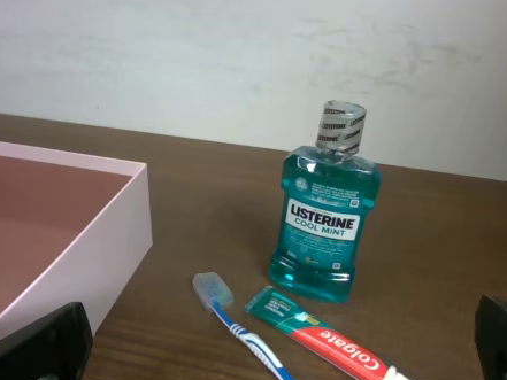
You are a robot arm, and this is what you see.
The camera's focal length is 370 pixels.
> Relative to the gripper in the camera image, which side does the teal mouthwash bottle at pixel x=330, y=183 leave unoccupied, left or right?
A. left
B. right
A
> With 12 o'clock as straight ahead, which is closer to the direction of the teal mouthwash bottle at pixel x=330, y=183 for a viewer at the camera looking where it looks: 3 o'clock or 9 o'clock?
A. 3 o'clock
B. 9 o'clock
A
